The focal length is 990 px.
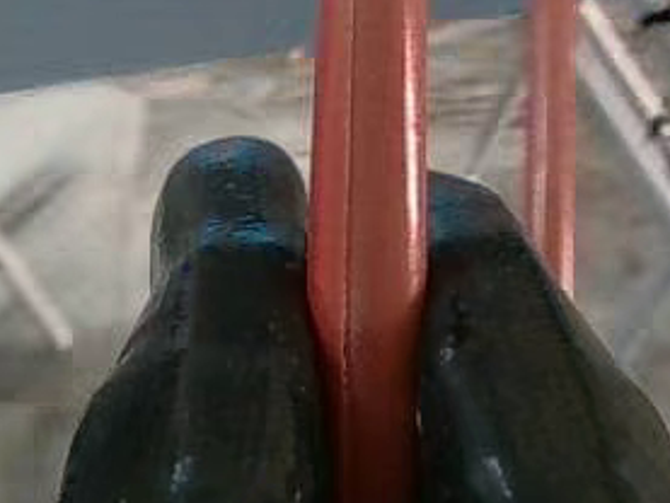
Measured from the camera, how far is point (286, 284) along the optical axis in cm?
7.2

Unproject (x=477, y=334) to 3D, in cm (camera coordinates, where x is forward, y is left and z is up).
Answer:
(6.6, -0.9, -0.5)

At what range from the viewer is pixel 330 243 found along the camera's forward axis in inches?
2.79

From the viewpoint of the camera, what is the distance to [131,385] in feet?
0.21

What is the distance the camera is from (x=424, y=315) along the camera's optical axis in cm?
7.0

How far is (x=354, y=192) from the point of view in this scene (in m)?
0.07

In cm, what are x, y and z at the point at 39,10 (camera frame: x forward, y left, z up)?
(24.6, 7.7, 6.3)

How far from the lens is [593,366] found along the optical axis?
2.54 inches

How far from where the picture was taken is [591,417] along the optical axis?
6.1 centimetres

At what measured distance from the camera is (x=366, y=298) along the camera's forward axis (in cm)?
6.9

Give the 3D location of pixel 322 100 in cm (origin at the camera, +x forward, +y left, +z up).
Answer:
(7.4, 0.1, 1.2)

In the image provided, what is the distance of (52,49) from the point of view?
0.25 meters
